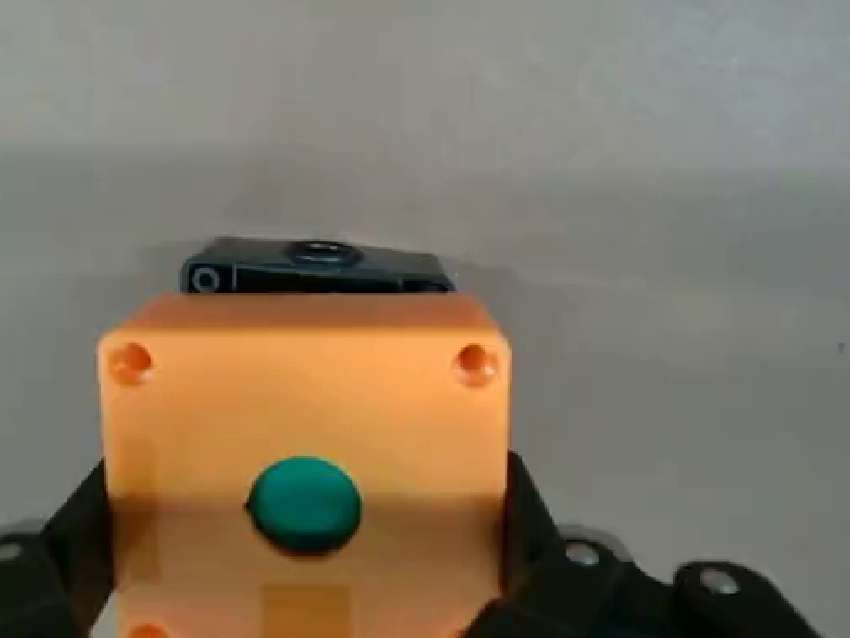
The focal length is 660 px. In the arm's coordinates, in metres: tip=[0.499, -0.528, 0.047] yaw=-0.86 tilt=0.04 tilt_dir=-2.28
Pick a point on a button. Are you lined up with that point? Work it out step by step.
Button: pixel (303, 504)
Where the gripper would land: (318, 466)
Offset right in the picture ≈ -0.001 m
Offset up in the picture ≈ 0.008 m (measured in the arm's xy plane; from this camera angle, the point appears below the landing spot)
Picture right, in the arm's axes = (cos(yaw), sin(yaw)) = (cos(-0.86), sin(-0.86)) = (0.652, -0.758)
Picture up, in the arm's axes = (-sin(yaw), cos(yaw)) = (0.758, 0.652)
Move = offset right × picture right + offset up × picture up = -0.001 × (0.652, -0.758) + 0.008 × (0.758, 0.652) = (0.005, 0.006) m
Target = tip + move = (0.499, -0.528) + (0.005, 0.006) = (0.504, -0.522) m
Length of the move = √(0.005² + 0.006²) = 0.008 m
Lined up (within 0.02 m)? 0.008 < 0.02, so yes
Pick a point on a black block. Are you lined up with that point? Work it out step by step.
Black block: pixel (317, 266)
Where the gripper would land: (318, 466)
Offset right in the picture ≈ -0.001 m
Offset up in the picture ≈ 0.045 m
Picture right, in the arm's axes = (cos(yaw), sin(yaw)) = (cos(-0.86), sin(-0.86)) = (0.652, -0.758)
Picture up, in the arm's axes = (-sin(yaw), cos(yaw)) = (0.758, 0.652)
Move = offset right × picture right + offset up × picture up = -0.001 × (0.652, -0.758) + 0.045 × (0.758, 0.652) = (0.033, 0.030) m
Target = tip + move = (0.499, -0.528) + (0.033, 0.030) = (0.532, -0.498) m
Length of the move = √(0.033² + 0.030²) = 0.045 m
Lined up (within 0.02 m)? 0.045 ≥ 0.02, so no
